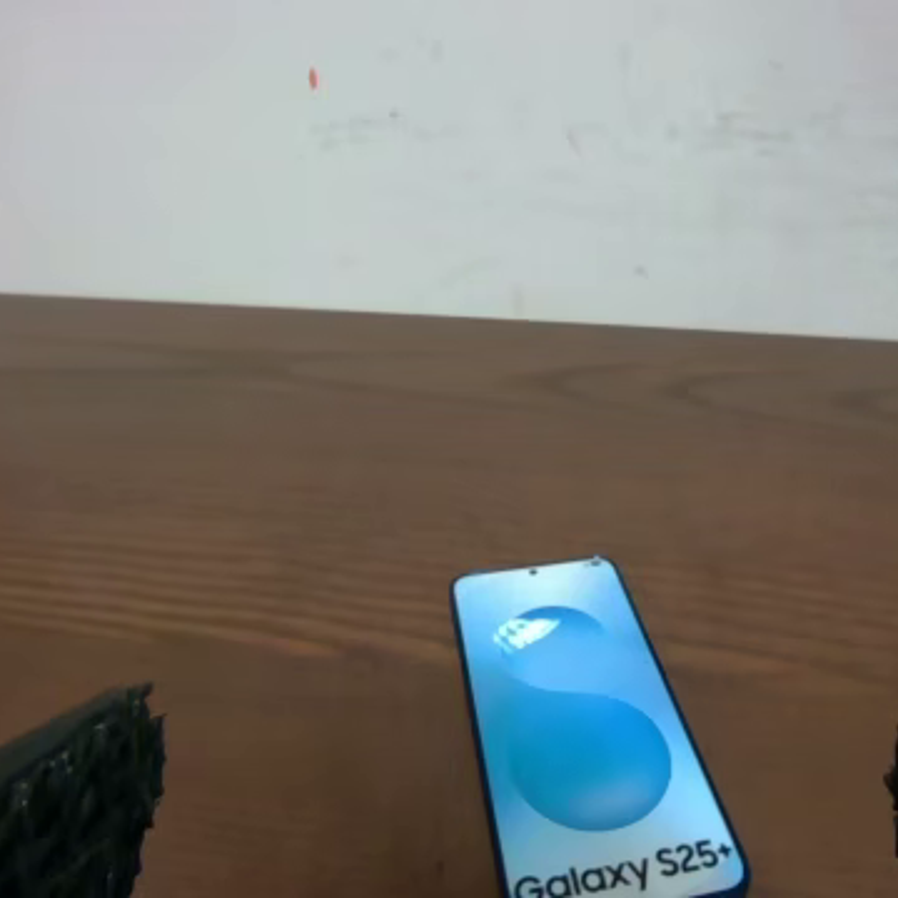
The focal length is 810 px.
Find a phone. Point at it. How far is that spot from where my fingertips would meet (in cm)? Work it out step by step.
Where the fingertips would meet: at (526, 737), depth ~ 9.5 cm
Phone: at (609, 821), depth ~ 25.7 cm
Ahead = object depth - fingertip depth = 25.7 - 9.5 = 16.2 cm
Right of the fingertips ~ 2.5 cm
Down from the fingertips ~ 8.5 cm
Straight-line distance = sqrt(ahead**2 + right**2 + down**2) = sqrt(16.2**2 + 2.5**2 + 8.5**2) = 18.5 cm
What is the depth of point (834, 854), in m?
0.258
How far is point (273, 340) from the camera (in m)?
0.577
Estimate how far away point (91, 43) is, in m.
0.538
